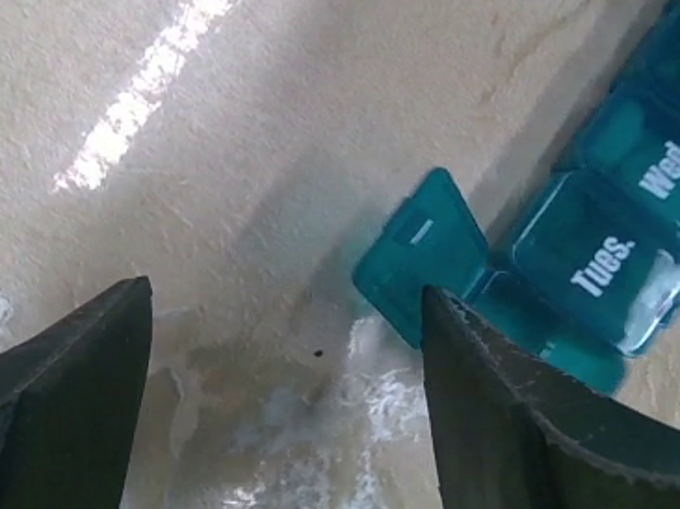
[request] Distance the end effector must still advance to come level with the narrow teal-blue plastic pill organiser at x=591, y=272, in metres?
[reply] 0.015 metres.
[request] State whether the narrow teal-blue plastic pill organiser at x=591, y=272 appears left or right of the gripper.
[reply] Right.
